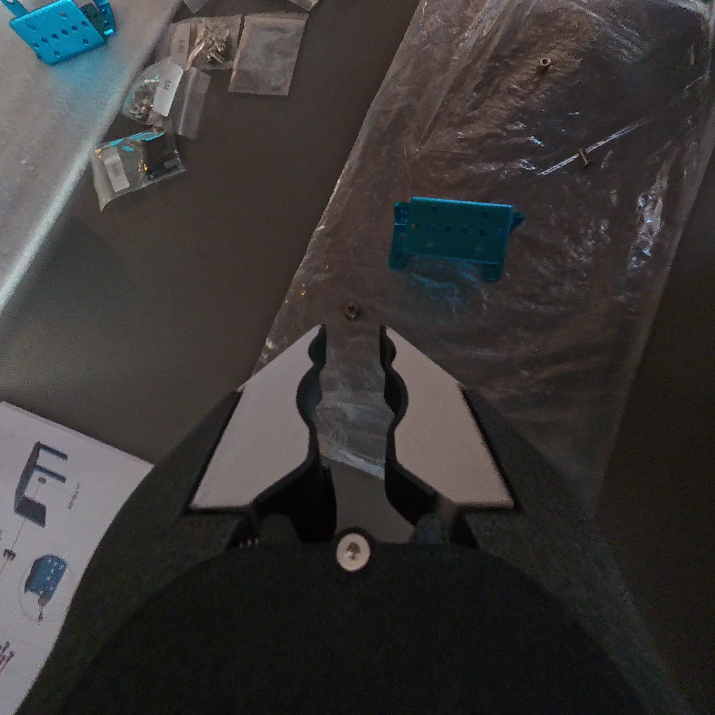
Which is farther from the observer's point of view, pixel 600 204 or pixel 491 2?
pixel 491 2

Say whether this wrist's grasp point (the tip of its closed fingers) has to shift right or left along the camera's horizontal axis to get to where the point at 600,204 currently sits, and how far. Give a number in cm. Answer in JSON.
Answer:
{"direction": "right", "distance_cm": 12.5}

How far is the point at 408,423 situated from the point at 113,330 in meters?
0.19

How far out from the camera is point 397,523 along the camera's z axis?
5.75 inches

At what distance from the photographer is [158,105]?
7.26 inches

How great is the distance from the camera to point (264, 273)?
172 mm

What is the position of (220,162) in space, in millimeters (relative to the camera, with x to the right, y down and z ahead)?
(-85, -120, 185)

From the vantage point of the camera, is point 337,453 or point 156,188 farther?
point 156,188

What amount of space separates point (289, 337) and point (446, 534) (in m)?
0.13

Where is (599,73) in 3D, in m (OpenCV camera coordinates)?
(0.132, -0.154, 0.163)

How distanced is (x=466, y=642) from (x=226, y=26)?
31.6 cm

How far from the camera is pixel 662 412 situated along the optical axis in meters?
0.14

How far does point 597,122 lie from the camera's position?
160 mm

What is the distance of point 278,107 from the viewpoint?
18.5 centimetres

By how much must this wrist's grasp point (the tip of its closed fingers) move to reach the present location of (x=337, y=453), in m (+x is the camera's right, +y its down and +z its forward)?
(-0.010, 0.063, 0.001)

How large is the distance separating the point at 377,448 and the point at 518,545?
3.88 inches

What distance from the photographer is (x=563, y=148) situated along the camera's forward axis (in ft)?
0.53

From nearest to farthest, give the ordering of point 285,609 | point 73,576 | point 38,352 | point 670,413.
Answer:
point 285,609
point 670,413
point 73,576
point 38,352

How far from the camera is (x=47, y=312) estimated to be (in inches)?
7.32

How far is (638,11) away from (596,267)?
0.490 feet

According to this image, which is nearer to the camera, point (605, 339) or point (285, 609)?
point (285, 609)

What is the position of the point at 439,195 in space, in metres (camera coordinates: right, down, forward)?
(0.046, -0.089, 0.166)

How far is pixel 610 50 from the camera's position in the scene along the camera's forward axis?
6.46 inches

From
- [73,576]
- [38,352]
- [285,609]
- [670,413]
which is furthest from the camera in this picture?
[38,352]

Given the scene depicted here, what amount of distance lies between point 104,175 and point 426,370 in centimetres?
23.4

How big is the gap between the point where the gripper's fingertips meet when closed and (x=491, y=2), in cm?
21.1

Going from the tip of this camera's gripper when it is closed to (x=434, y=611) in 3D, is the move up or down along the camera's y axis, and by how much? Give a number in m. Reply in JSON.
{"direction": "down", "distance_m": 0.052}
